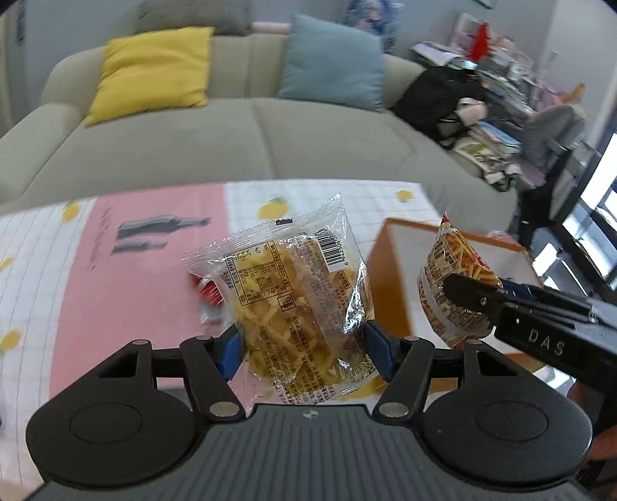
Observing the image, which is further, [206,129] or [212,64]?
[212,64]

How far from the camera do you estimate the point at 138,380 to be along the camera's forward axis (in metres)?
0.06

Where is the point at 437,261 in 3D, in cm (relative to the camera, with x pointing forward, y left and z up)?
(18.1, -8.6, -0.3)

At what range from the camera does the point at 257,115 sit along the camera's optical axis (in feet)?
2.89

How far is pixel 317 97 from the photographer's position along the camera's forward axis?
1.03m

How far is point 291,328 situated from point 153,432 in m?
0.09

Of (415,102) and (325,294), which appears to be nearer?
(325,294)

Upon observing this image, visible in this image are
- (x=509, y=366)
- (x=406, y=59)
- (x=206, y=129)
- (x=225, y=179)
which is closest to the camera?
(x=509, y=366)

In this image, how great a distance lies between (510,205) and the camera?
97.1cm

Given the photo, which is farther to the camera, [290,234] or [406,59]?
[406,59]

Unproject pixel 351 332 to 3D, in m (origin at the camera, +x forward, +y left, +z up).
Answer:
(0.135, -0.020, -0.036)

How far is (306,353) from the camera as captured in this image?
130 mm

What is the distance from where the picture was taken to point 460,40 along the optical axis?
1181 mm

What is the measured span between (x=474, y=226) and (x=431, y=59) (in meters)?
0.95

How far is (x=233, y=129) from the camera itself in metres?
0.76

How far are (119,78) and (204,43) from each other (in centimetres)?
35.4

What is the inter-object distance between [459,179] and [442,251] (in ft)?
2.81

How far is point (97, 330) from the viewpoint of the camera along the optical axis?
1.022ft

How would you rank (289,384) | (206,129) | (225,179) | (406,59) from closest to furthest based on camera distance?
(289,384), (225,179), (206,129), (406,59)

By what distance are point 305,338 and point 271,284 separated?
1.18 inches

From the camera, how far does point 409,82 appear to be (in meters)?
1.17

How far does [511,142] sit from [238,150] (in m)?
1.06

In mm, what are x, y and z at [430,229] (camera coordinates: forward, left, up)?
(405, -180, 42)
